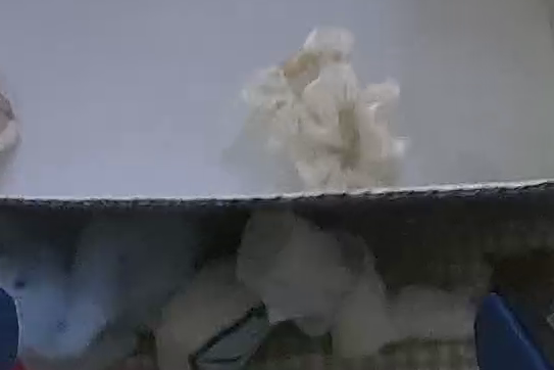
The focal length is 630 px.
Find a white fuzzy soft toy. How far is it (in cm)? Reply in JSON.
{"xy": [312, 107], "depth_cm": 21.1}
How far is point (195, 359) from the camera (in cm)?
17.5
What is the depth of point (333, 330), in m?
0.186
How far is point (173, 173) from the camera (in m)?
0.247
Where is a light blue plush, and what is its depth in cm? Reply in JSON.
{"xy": [91, 282], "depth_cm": 16.7}
